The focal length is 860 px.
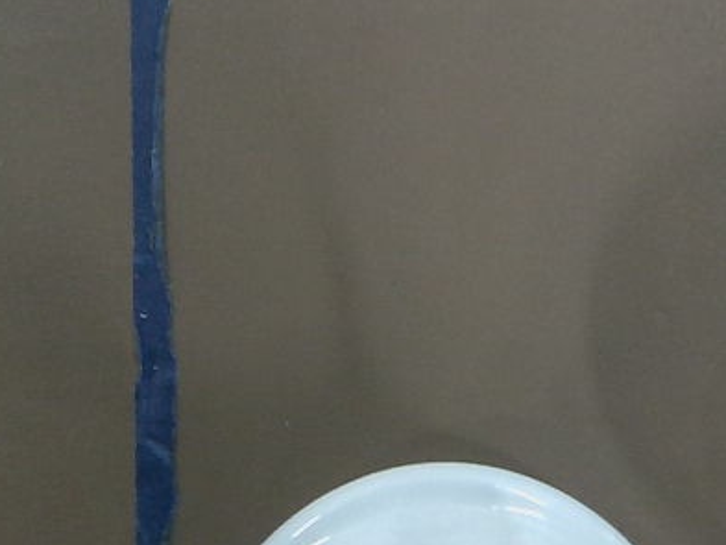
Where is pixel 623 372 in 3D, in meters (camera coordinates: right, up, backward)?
(0.060, -0.023, -0.199)

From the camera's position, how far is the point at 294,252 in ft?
0.67

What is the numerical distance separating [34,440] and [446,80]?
12.8cm

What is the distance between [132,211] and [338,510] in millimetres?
84

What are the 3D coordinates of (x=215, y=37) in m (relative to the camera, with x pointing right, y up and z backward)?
(-0.036, 0.057, -0.208)

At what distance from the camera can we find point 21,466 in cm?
20.3

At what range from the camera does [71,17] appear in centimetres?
21.0

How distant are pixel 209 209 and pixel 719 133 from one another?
123 mm

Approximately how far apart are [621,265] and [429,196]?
0.05 meters

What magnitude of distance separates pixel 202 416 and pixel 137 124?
0.07 m

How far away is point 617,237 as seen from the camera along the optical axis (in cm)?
20.1

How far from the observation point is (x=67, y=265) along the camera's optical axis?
206 mm

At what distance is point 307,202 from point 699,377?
10.0cm

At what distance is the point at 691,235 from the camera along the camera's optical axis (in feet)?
0.66

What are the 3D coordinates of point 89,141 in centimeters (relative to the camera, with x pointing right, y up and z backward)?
(-6.6, 3.2, -20.7)

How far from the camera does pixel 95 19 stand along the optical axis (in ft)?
0.69

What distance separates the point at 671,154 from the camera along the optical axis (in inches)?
7.94

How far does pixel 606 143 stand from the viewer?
0.664 feet
